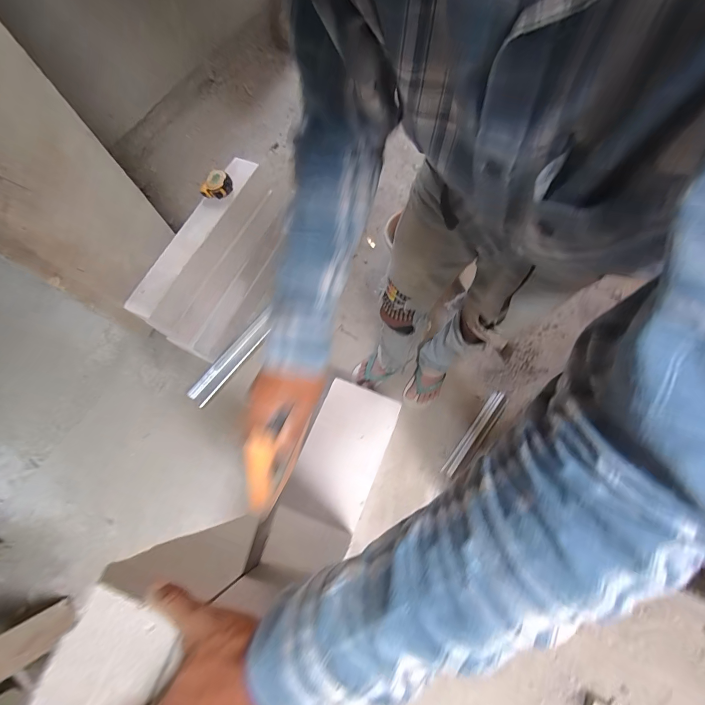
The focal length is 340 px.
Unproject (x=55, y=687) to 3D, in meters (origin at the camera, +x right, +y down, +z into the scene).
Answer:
(-0.219, 0.247, 0.252)

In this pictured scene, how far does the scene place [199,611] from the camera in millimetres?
255

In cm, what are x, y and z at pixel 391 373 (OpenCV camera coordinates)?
(13.4, 7.4, 118.3)

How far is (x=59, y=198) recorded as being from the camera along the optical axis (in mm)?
810

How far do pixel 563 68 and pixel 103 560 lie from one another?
153.8 cm

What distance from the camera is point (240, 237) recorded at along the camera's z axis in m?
1.140

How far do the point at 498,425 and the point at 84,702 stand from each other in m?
1.131

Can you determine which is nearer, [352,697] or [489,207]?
[352,697]

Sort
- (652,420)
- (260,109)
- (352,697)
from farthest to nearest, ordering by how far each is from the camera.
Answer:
(260,109)
(352,697)
(652,420)

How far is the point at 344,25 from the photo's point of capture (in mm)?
227

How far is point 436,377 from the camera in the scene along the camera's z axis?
3.998ft

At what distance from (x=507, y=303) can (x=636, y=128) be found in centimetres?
43.5

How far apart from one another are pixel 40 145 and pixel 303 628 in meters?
1.040

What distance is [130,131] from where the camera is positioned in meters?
1.484

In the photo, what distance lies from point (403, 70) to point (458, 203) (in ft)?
0.870

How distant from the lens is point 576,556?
13.7cm

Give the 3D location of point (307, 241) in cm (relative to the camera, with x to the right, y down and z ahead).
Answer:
(-4.4, -10.7, 33.2)

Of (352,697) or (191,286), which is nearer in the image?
(352,697)

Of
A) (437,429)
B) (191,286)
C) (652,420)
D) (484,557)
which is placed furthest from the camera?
(437,429)

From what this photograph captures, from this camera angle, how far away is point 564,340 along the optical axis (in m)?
1.237

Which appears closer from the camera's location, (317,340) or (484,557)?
(484,557)

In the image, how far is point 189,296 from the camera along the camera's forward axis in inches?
40.77

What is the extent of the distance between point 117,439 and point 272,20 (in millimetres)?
2183
